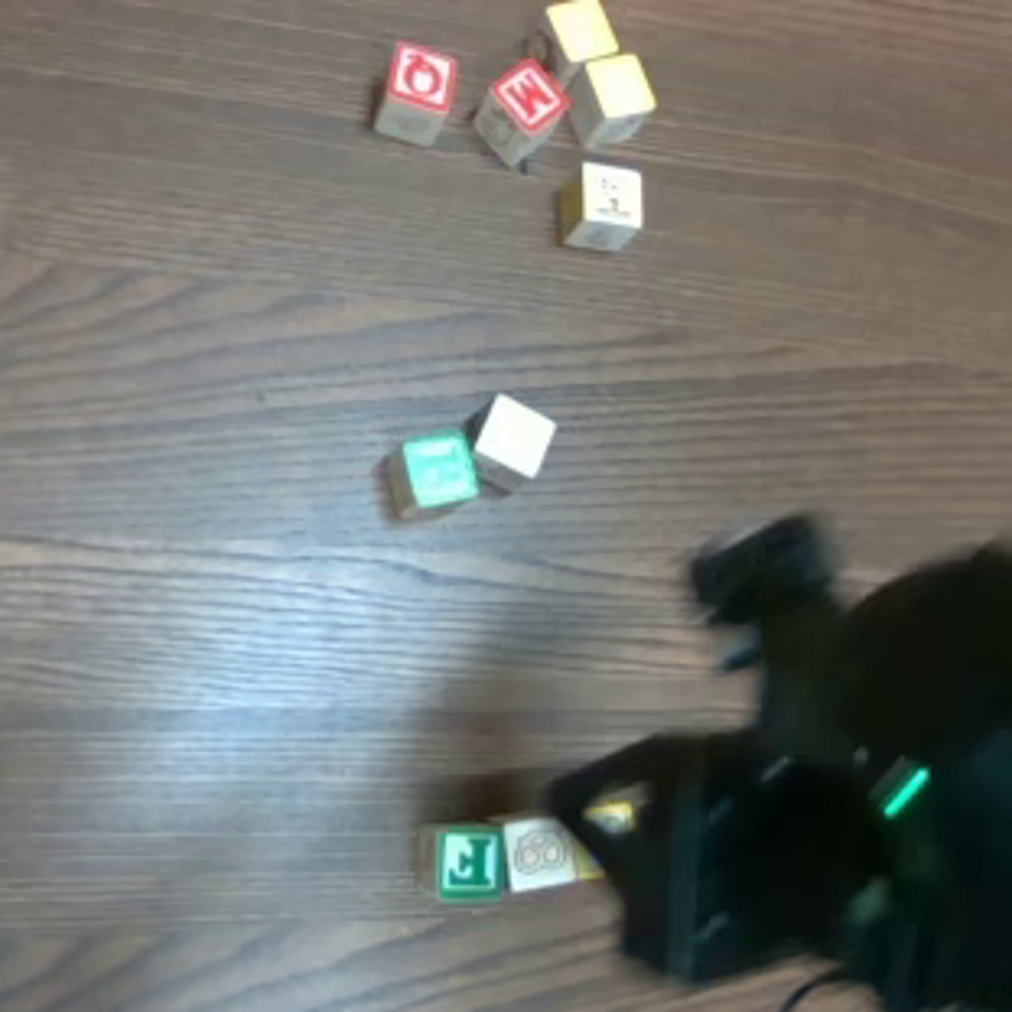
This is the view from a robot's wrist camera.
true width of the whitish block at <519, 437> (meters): 0.037
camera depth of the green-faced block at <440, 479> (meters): 0.462
